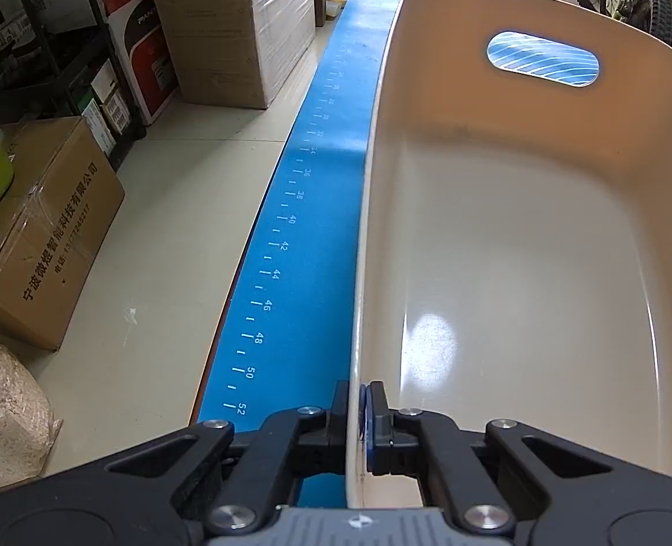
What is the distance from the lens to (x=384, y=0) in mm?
409

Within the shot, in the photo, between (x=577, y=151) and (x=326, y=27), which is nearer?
(x=577, y=151)

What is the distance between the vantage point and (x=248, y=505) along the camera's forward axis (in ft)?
0.20

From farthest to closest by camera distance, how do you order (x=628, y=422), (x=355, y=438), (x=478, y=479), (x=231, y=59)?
(x=231, y=59) → (x=628, y=422) → (x=355, y=438) → (x=478, y=479)

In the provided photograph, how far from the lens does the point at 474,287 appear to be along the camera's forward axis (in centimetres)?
23.1

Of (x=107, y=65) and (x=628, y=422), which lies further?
(x=107, y=65)

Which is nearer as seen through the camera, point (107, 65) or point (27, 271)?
point (27, 271)

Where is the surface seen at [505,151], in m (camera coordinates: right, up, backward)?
(0.117, 0.086, -0.278)

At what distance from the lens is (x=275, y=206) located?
266mm

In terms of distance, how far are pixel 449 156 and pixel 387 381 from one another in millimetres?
161

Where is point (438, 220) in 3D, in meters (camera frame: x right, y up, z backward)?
(0.061, 0.032, -0.253)

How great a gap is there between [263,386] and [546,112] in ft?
0.84

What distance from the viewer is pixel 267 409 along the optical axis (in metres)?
0.20

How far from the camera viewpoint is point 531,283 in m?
0.23

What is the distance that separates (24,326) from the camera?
23.15 inches

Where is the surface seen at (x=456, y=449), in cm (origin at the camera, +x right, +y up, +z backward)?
(2.4, -3.5, -7.9)

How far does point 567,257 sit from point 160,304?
2.207ft

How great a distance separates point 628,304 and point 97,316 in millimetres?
801

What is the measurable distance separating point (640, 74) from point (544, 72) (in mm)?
144

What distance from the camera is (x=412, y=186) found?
265 mm

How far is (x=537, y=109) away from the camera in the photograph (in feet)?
0.86

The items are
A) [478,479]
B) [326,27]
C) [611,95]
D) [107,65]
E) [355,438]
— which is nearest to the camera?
[478,479]

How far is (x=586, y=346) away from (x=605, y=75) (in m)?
0.18
